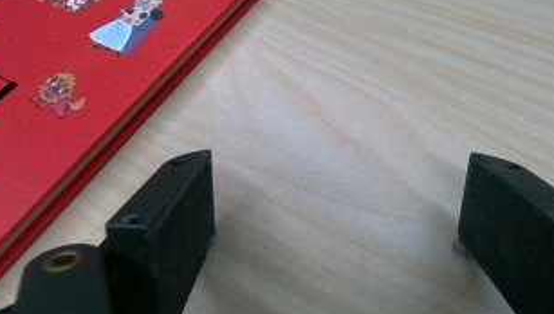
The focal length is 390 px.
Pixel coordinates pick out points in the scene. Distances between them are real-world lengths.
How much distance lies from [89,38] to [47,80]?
19 millimetres

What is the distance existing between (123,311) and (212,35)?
102 mm

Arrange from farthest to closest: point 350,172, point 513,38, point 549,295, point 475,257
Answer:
point 513,38 > point 350,172 > point 475,257 > point 549,295

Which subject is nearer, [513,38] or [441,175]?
[441,175]

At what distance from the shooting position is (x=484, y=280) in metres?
0.096

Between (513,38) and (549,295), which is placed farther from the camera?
(513,38)

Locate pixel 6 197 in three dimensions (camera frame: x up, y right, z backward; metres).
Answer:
(-0.010, -0.068, -0.102)

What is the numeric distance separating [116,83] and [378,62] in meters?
0.085

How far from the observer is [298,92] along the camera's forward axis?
128 millimetres

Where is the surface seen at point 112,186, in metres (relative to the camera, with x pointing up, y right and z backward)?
(-0.008, -0.046, -0.114)

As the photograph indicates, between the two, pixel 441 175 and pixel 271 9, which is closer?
pixel 441 175

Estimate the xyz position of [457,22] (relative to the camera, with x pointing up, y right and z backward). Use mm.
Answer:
(50, 67, -141)

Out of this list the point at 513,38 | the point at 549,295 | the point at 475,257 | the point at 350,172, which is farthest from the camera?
the point at 513,38

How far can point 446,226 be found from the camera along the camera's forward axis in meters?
0.103

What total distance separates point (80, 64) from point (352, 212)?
94 mm

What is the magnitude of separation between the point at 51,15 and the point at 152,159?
0.213 ft

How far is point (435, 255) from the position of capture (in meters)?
0.100

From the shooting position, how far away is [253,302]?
0.317 ft

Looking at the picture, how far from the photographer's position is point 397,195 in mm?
109

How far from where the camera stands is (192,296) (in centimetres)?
9.8

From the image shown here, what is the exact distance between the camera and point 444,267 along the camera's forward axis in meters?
0.098

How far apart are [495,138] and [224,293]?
0.298ft

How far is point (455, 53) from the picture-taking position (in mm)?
134
